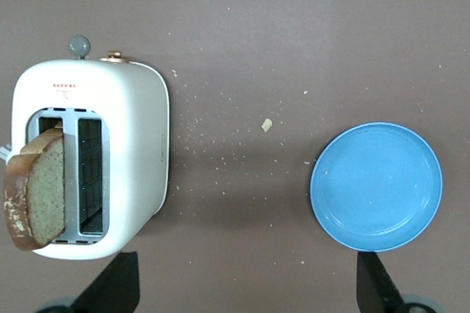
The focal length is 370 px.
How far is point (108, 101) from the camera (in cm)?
38.6
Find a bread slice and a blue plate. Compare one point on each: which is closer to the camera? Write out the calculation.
Bread slice: at (34, 197), depth ≈ 34.2 cm
Blue plate: at (376, 187), depth ≈ 56.5 cm
Compare the depths: 34.2 < 56.5
Closer: bread slice
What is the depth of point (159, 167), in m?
0.499
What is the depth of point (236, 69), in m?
0.545
